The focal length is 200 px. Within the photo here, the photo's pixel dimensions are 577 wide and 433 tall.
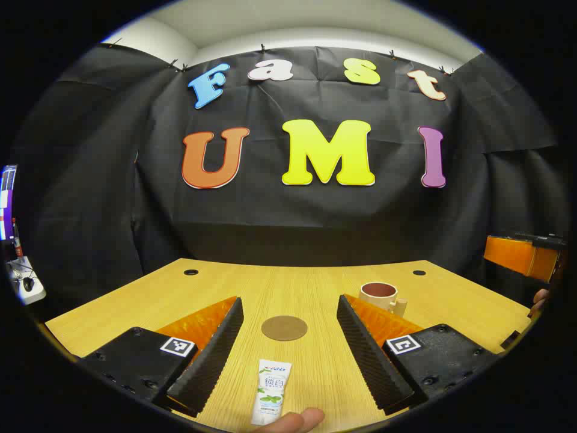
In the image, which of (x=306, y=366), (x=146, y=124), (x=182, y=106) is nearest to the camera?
(x=306, y=366)

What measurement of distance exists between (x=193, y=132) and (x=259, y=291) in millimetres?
750

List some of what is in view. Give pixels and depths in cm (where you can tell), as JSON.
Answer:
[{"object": "cup", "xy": [380, 296]}, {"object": "toothpaste", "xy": [271, 391]}, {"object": "coaster", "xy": [284, 328], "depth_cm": 32.3}, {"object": "desk", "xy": [119, 307]}]

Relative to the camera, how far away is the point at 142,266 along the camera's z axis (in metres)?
0.64

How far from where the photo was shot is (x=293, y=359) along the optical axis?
9.06 inches

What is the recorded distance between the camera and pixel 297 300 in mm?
444

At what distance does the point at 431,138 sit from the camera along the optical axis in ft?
1.99

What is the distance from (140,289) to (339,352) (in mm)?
527

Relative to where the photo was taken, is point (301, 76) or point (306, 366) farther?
point (301, 76)

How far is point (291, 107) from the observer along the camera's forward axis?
67.0cm

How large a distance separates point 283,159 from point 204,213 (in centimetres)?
36.9

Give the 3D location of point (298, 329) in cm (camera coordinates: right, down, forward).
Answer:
(1.9, 25.4, 31.9)

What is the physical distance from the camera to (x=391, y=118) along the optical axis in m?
0.65

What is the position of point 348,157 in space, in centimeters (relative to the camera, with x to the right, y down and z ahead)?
(22.2, -24.9, 65.6)

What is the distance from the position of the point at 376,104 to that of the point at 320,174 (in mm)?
487

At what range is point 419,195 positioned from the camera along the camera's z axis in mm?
637

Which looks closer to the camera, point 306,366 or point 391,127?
point 306,366

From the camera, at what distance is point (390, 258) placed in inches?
26.42
